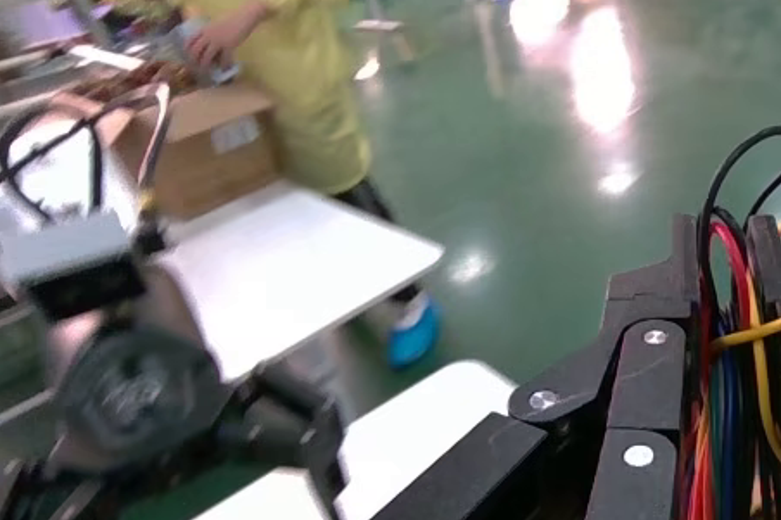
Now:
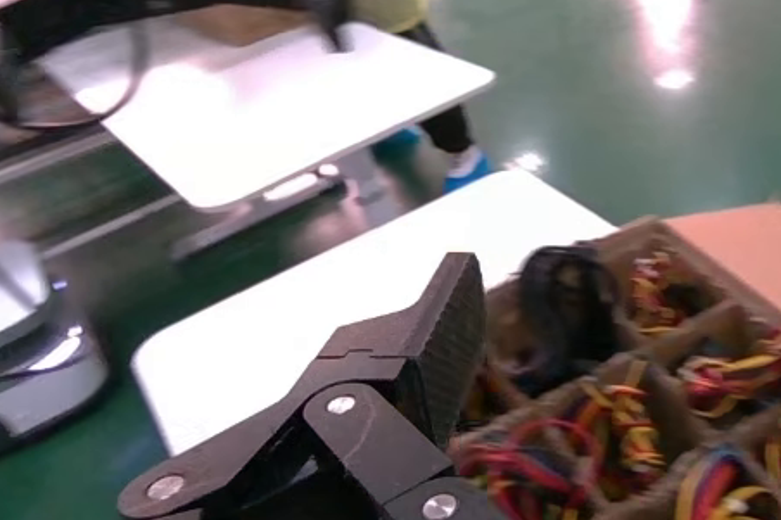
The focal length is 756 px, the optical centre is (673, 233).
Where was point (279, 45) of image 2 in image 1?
[226, 219]
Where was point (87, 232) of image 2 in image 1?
[15, 406]
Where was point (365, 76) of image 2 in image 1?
[318, 253]
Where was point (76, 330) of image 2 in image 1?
out of view
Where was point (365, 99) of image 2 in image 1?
[314, 284]
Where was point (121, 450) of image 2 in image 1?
out of view
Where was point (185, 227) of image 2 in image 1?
hidden
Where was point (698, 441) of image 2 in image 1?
out of view
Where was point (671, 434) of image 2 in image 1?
out of view
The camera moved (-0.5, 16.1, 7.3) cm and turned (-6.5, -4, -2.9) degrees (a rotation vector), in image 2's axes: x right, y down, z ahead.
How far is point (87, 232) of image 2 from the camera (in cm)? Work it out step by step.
In image 1: (15, 406)
Lens distortion: too large to triangulate
Estimated depth ≈ 225.2 cm
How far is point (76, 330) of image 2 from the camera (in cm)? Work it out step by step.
In image 1: out of view, so can't triangulate
Estimated depth ≈ 168.0 cm
